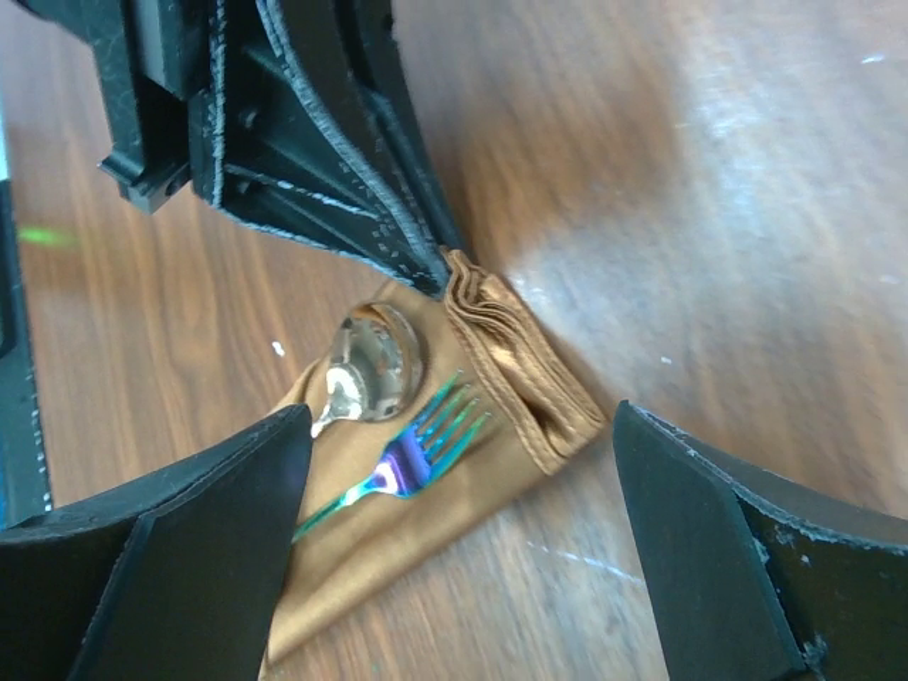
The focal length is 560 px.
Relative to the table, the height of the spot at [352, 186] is 50 mm.
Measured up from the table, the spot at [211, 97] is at 91 mm.
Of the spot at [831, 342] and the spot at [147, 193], the spot at [831, 342] is lower.
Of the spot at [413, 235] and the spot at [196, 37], the spot at [413, 235] is lower.
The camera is 173 mm above the table.
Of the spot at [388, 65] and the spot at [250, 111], the spot at [250, 111] is higher.
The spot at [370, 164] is 58 mm above the table.
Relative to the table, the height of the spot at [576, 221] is 0 mm.
